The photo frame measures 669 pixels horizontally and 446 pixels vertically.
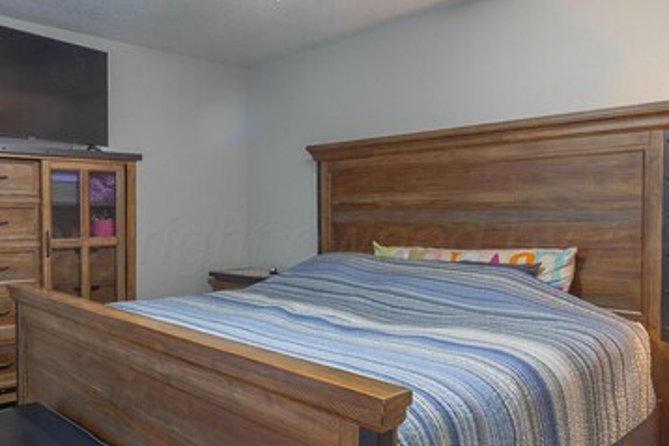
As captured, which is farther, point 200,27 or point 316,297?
point 200,27

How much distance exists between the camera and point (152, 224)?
4037 millimetres

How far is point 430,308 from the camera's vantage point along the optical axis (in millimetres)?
2457

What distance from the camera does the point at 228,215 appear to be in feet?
14.7

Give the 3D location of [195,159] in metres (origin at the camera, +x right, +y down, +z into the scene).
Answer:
(-1.07, -0.48, 4.29)

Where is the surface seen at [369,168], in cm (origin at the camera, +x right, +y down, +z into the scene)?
(19, -33, 359)

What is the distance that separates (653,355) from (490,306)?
2.60ft

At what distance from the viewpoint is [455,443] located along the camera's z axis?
1.31 m

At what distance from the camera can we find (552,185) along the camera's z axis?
2.92 metres

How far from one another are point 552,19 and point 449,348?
203cm

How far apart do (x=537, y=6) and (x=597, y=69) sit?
46 centimetres

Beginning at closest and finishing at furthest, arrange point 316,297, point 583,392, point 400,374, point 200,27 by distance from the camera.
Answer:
1. point 400,374
2. point 583,392
3. point 316,297
4. point 200,27

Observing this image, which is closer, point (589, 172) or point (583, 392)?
point (583, 392)

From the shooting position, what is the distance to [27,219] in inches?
116

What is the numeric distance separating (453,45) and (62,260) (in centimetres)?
255

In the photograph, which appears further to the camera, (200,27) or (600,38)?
(200,27)

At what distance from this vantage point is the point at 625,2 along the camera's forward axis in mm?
2908

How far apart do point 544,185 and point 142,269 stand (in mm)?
2655

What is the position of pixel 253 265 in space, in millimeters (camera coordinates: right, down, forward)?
(-663, 347, 4535)

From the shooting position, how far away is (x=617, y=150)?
2.75 metres

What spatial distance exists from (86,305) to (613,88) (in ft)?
8.36

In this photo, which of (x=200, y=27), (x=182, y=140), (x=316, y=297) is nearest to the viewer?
(x=316, y=297)

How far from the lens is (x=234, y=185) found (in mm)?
4520
